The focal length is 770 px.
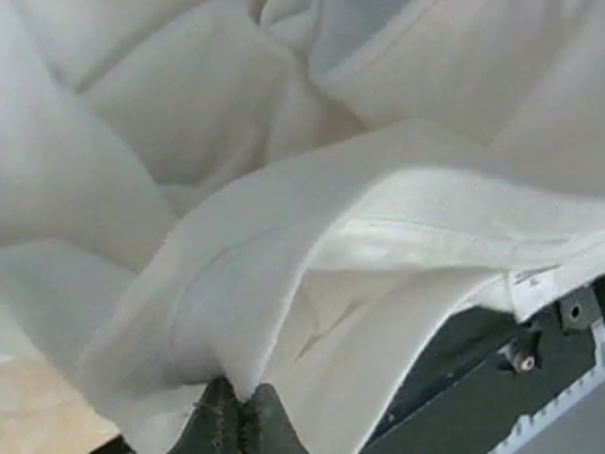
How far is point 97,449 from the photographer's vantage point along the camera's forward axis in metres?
0.276

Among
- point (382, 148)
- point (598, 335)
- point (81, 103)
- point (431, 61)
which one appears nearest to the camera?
point (382, 148)

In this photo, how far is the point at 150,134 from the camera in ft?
0.857

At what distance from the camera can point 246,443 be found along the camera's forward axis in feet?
0.368

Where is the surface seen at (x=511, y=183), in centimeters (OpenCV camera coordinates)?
(4.5, -0.9, 17.2)

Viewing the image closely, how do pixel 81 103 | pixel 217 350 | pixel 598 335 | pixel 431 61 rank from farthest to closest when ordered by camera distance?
1. pixel 598 335
2. pixel 81 103
3. pixel 431 61
4. pixel 217 350

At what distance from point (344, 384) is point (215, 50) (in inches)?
5.22

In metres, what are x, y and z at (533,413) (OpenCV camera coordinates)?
(0.126, 0.103, 0.423)

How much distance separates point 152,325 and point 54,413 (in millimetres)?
128

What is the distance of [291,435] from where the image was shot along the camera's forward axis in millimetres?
115

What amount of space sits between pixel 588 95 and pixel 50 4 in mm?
161

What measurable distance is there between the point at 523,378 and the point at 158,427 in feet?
0.983

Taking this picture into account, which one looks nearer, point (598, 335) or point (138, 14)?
point (138, 14)

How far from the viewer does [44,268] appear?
0.227 meters

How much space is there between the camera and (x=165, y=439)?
15.6 cm

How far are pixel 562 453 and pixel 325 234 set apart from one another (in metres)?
0.355

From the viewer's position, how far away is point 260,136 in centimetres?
26.5

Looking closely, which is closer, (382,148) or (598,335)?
(382,148)

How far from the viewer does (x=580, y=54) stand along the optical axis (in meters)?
0.189

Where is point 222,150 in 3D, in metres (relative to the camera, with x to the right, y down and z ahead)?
(-0.028, -0.026, 0.267)

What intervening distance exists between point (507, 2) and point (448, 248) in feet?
0.216

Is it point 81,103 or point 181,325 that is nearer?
point 181,325

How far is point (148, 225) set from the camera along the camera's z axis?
24.8 centimetres
